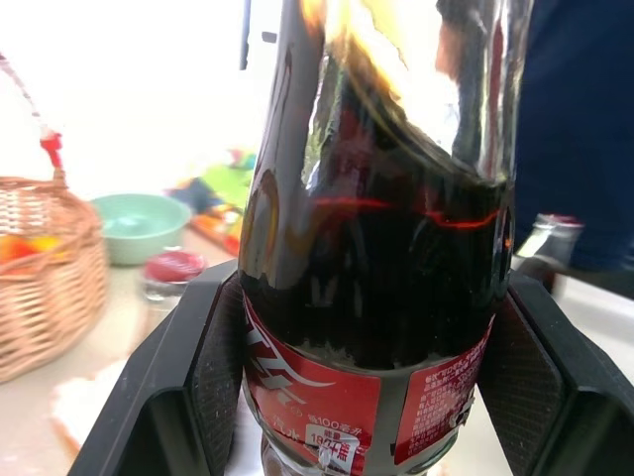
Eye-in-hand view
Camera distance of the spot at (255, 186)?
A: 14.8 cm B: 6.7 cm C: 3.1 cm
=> B
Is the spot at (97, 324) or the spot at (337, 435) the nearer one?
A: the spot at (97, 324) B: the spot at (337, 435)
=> B
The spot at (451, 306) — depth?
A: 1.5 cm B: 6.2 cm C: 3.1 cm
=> B
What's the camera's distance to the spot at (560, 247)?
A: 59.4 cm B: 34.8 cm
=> B
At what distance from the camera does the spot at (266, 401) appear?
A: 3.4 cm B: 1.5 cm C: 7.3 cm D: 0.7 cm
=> C
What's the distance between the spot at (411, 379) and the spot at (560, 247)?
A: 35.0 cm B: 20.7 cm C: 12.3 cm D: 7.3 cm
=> A
